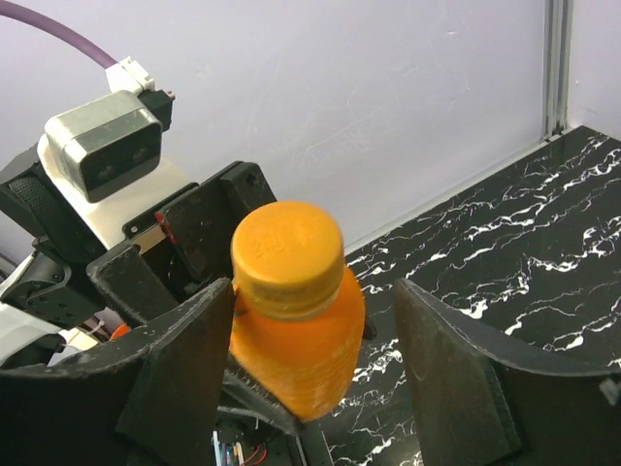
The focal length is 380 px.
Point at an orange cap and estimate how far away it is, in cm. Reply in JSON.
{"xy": [287, 256], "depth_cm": 12.5}
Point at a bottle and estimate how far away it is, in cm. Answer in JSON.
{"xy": [298, 322], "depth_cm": 14.0}
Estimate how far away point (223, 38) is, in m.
0.537
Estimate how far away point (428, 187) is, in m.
0.810
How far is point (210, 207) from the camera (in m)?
0.214
